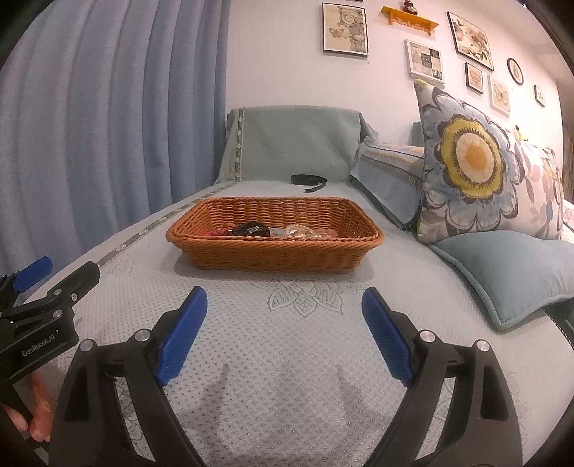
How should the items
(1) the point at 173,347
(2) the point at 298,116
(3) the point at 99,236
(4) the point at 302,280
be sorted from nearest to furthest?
(1) the point at 173,347, (4) the point at 302,280, (3) the point at 99,236, (2) the point at 298,116

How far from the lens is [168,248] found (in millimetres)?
365

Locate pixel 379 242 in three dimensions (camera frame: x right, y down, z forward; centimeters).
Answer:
(11.4, 1.1, 25.4)

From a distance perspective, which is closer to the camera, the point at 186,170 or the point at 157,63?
the point at 157,63

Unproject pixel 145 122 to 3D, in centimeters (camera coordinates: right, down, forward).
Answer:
(-53.6, -42.3, 64.1)

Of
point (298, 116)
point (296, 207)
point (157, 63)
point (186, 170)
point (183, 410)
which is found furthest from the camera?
point (298, 116)

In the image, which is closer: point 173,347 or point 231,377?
point 173,347

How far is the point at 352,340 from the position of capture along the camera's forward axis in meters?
0.19

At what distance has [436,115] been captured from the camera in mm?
345

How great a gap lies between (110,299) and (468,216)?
638 mm

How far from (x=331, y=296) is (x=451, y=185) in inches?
13.61

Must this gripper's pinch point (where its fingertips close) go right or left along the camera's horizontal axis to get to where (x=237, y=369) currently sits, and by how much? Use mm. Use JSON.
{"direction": "left", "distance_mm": 42}

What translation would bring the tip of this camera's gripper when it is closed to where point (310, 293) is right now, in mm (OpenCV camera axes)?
(28, 36, 131)

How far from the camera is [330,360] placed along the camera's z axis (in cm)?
16.9

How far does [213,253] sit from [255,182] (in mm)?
882

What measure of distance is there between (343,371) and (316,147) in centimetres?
116.6

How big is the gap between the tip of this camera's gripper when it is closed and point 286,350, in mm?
86

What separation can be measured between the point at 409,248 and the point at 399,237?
57mm

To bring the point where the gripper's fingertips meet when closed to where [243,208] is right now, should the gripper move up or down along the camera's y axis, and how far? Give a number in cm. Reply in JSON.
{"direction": "up", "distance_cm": 8.5}

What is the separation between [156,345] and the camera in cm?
6.3

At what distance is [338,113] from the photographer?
44.01 inches

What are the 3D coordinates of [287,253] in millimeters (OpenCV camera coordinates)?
(2, 24, 270)

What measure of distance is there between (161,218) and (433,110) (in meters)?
0.72

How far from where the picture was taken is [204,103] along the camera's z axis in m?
1.03

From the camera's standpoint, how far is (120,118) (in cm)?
50.1

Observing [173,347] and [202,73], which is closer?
[173,347]

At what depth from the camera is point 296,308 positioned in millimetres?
234
